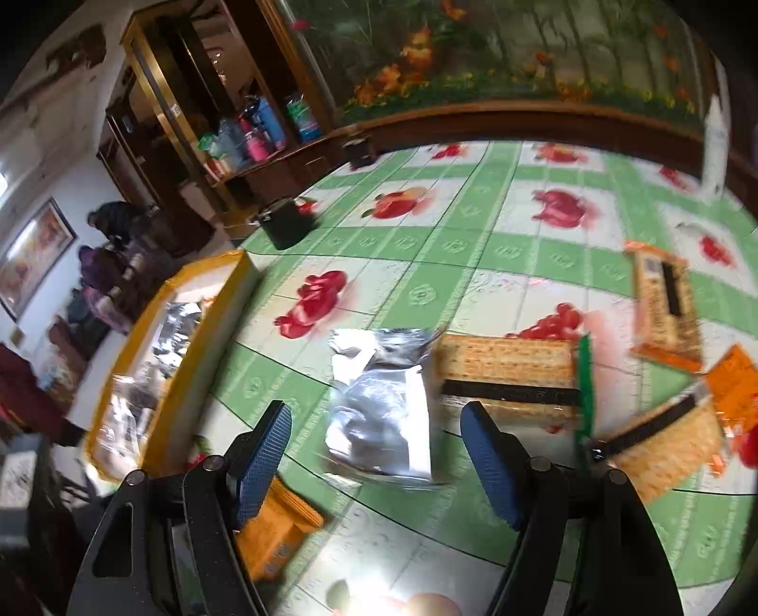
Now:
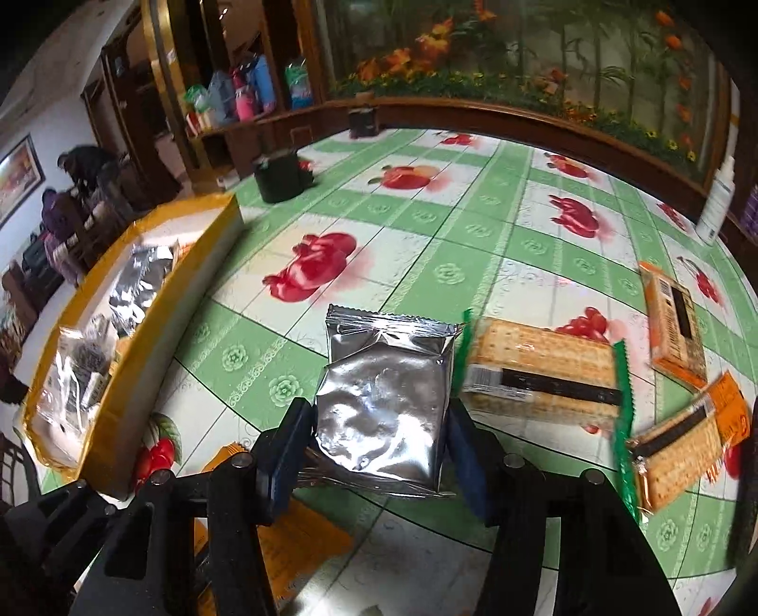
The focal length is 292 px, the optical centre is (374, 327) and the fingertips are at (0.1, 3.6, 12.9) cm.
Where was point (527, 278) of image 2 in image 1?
[497, 286]
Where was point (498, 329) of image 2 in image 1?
[447, 343]
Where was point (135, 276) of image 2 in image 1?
[172, 329]
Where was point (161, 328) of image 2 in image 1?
[196, 368]
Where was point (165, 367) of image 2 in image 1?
[201, 400]
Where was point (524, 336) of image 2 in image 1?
[472, 347]
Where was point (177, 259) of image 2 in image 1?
[205, 311]
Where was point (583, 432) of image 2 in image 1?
[543, 433]
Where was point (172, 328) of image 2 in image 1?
[205, 368]
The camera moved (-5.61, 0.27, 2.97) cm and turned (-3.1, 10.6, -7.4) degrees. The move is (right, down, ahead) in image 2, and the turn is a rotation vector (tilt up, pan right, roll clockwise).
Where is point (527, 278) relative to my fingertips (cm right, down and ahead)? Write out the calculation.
In image 1: (497, 286)
Lens distortion: too large to triangulate
Estimated depth ≈ 19.7 cm
Right of the camera ≈ 11.7 cm
Down from the camera ≈ -3.7 cm
From the fingertips = (right, down, depth) - fingertips = (11.7, -3.7, 19.7) - (0.1, 3.6, 12.9) = (11.6, -7.3, 6.8) cm
If I closed now, would that point be between the fingertips? no
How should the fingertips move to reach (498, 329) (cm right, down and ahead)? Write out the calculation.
In image 1: (447, 343)
Lens distortion: small
Corrected for the turn = (447, 343) rotated by (3.1, -10.6, 7.4) degrees = (390, 333)
Shift in x = 390 - 498 = -108 px
Pixels from centre = 390 - 374 = 16 px
Depth = (focal length * move right - pixels from centre * move ahead) / shift = (292 * (-5.61) - 16 * 2.97) / (-108) = (-1638.12 - 47.52) / (-108) = -1685.64 / (-108) = 15.6 cm
Right of the camera ≈ 7.1 cm
Down from the camera ≈ 0.1 cm
From the fingertips = (right, down, depth) - fingertips = (7.1, 0.1, 15.6) - (0.1, 3.6, 12.9) = (7.0, -3.5, 2.7) cm
If I closed now, would that point be between the fingertips? no
